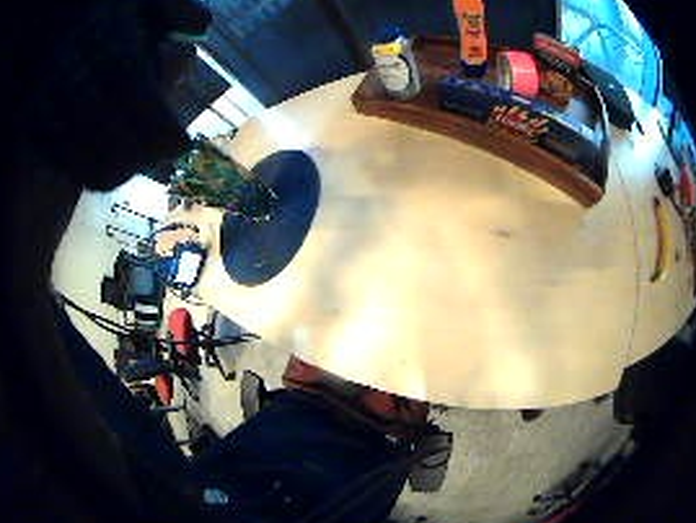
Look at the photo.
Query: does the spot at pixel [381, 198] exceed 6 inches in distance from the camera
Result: yes
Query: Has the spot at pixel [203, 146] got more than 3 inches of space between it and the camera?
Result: yes
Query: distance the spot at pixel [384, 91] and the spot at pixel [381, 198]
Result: 9.5 inches
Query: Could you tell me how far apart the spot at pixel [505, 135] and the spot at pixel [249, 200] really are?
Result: 15.6 inches
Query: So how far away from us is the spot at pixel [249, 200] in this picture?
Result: 11.9 inches
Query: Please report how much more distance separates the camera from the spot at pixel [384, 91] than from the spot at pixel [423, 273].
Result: 2.2 inches
